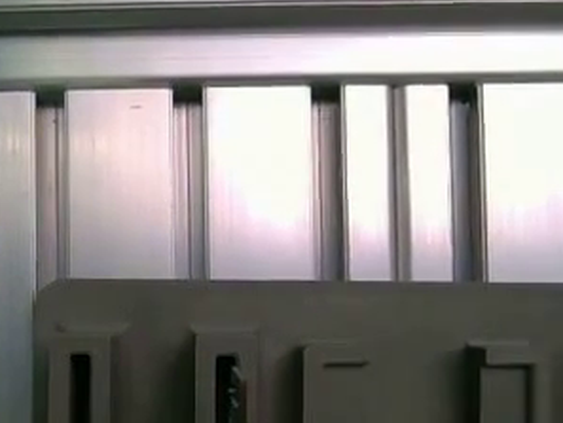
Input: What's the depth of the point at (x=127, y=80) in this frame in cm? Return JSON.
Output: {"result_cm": 21.5}
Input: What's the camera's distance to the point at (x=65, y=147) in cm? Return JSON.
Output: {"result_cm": 21.2}
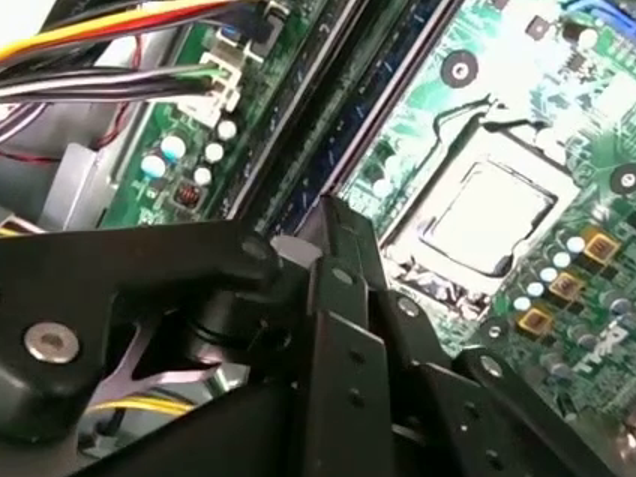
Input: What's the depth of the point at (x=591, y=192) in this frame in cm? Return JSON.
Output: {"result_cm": 21.7}
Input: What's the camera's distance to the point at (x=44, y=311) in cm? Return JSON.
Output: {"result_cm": 7.4}
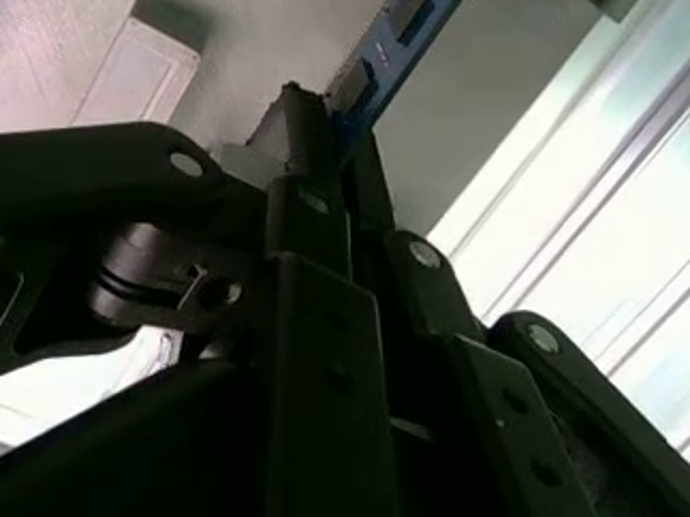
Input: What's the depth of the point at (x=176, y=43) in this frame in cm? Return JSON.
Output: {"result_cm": 17.0}
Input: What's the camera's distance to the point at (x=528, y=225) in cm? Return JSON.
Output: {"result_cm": 22.5}
